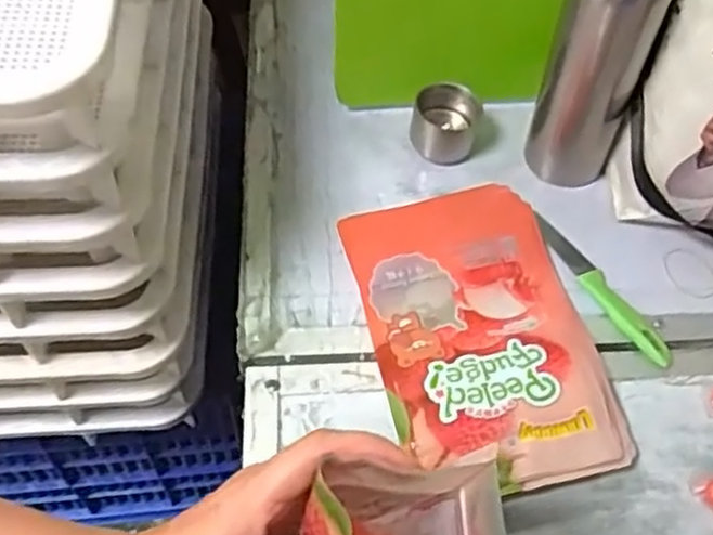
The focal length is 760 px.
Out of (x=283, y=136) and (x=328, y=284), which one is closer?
(x=328, y=284)

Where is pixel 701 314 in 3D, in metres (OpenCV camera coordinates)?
(0.294, 0.040, 0.636)

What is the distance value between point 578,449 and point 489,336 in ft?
0.36

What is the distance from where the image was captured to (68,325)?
601 mm

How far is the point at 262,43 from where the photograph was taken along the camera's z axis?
79.7 centimetres

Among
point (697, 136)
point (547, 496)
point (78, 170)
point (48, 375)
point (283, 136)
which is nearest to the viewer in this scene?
point (78, 170)

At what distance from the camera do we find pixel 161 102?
0.60m

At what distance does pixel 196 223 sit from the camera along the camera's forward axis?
2.511 feet

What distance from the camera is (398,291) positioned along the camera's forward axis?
2.043 feet

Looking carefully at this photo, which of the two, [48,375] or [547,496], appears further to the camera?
[48,375]

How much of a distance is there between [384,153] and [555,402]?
29.7 cm

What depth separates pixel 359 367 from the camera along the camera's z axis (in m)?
0.60

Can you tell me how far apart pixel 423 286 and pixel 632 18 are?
0.26 m

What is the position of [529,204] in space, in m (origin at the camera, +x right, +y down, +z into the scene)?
(0.157, -0.058, 0.687)

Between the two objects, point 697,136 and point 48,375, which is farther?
point 48,375

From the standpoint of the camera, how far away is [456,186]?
27.57 inches

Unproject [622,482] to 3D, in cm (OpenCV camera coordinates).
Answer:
(19.4, 15.7, 54.8)

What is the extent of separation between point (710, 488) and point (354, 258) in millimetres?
323

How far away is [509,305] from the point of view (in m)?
0.62

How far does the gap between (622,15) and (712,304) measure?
25.8 cm

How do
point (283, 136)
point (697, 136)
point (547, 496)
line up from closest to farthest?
point (547, 496) → point (697, 136) → point (283, 136)

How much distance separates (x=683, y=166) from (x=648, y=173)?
0.108 feet

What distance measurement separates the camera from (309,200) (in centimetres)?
69.2
